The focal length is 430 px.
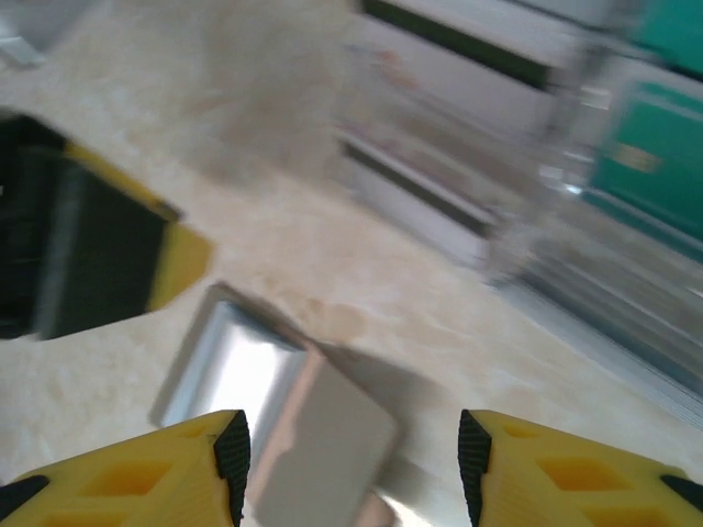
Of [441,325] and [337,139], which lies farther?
[337,139]

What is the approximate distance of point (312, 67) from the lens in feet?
0.913

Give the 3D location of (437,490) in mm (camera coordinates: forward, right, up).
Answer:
(219, 44, -113)

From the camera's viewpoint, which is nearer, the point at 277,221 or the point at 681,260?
the point at 681,260

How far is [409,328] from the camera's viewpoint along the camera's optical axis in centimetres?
23.4

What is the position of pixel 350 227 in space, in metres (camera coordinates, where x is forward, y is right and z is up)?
(0.255, 0.000, 0.024)

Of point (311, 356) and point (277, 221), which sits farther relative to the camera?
point (277, 221)

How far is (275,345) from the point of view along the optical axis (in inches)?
10.38

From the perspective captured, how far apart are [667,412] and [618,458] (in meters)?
0.154

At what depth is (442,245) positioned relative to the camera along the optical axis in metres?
0.217

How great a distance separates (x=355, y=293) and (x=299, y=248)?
0.047m

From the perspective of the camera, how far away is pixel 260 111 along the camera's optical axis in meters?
0.291

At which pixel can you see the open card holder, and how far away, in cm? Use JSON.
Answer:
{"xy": [276, 407], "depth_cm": 26.1}

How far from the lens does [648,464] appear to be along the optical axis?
66mm

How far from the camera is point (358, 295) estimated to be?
0.248 m

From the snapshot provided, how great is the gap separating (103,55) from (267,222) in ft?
0.776

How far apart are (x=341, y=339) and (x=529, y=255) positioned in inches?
4.40

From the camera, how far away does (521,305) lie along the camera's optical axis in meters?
0.161
